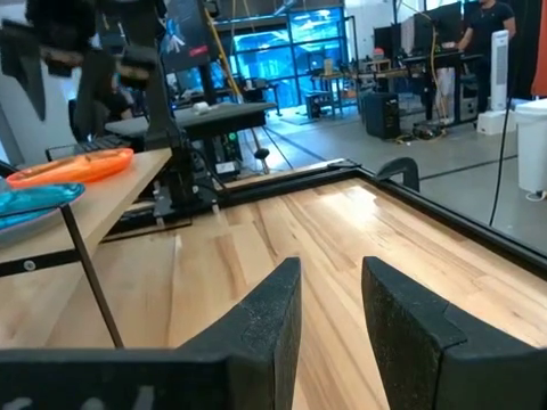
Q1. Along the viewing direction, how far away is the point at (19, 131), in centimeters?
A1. 402.2 cm.

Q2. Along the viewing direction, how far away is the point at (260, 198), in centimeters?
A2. 77.2 cm.

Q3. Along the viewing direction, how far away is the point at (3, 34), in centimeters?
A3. 35.6 cm.

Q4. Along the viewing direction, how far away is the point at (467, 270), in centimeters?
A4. 40.5 cm.

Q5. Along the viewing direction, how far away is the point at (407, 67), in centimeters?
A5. 457.0 cm.

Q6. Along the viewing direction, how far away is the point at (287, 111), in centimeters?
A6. 528.5 cm.

